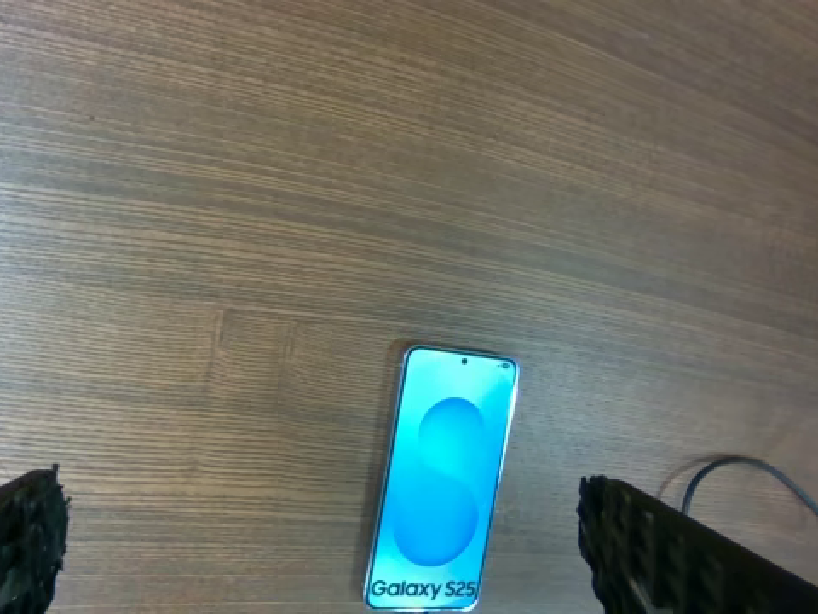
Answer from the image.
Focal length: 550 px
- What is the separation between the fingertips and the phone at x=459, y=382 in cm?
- I'd put it at 22.0 cm.
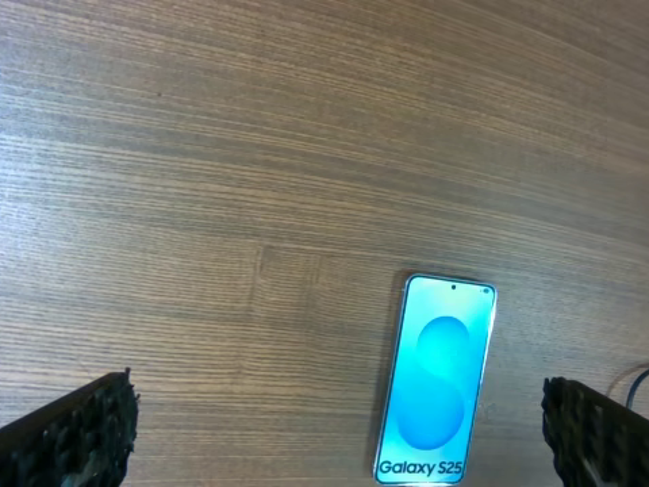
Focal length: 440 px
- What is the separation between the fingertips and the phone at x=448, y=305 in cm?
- I'd put it at 22.0 cm.
